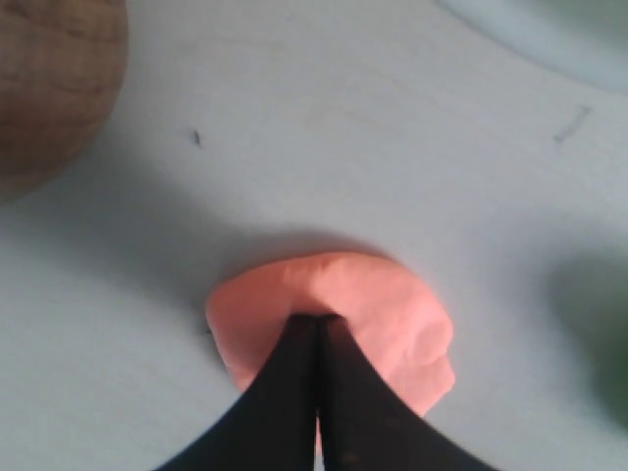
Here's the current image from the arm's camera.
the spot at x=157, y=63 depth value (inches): 4.2
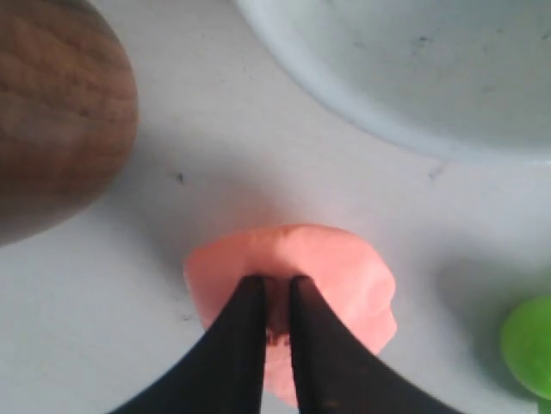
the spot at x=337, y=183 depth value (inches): 5.6
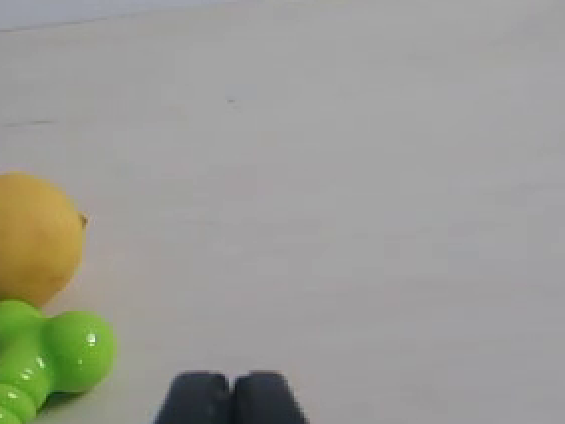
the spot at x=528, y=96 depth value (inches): 21.7
